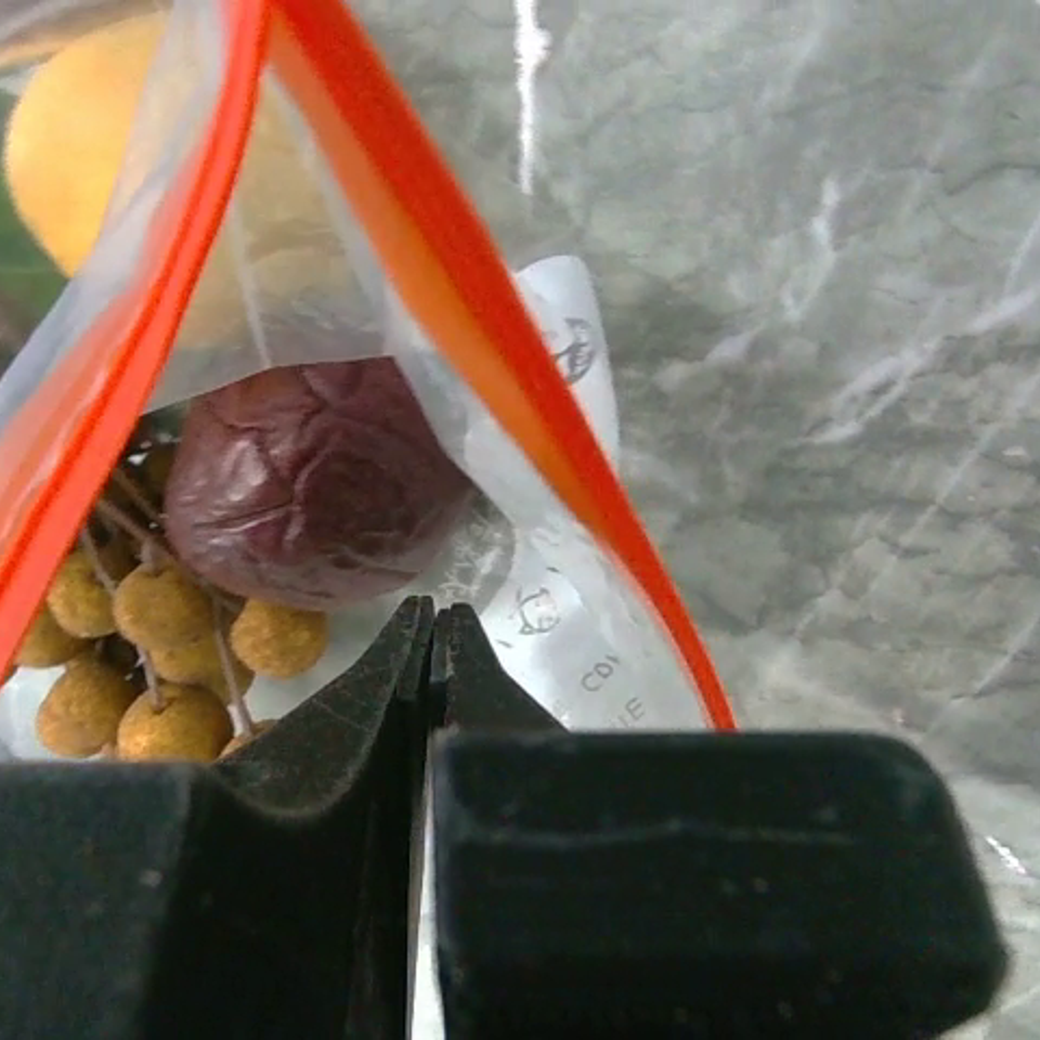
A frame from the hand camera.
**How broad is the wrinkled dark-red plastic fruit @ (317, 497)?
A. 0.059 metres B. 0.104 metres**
A.

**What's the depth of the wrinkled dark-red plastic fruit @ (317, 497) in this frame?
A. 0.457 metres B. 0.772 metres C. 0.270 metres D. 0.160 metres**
D.

